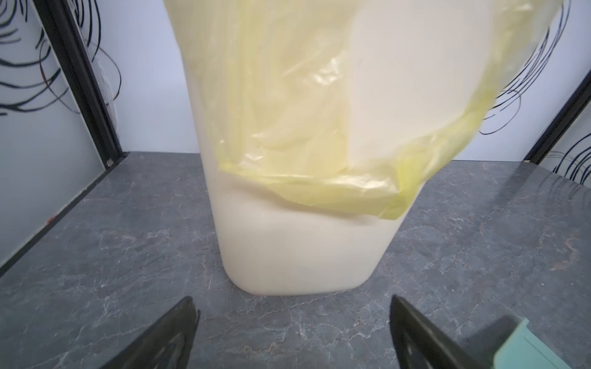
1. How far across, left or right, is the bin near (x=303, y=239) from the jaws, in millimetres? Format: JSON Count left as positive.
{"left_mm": -9}
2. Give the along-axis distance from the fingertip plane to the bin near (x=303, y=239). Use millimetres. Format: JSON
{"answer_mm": 60}
